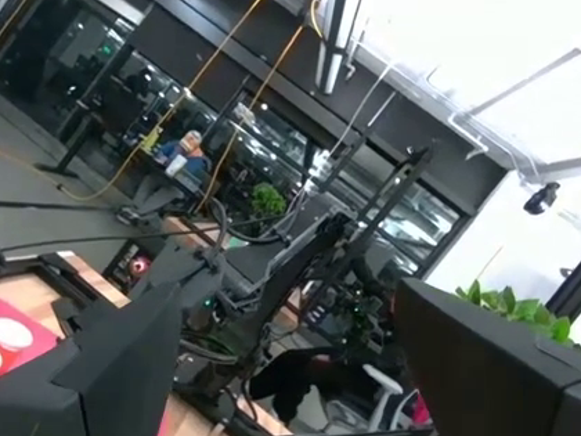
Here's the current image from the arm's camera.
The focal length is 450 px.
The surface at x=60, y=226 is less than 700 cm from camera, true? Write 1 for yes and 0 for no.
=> 1
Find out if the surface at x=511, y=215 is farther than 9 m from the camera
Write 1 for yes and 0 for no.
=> 0
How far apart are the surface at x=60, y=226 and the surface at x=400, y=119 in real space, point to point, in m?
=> It comes to 3.250 m.
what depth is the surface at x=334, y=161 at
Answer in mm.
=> Roughly 4472 mm from the viewpoint.
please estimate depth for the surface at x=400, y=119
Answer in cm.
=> Around 452.2 cm.
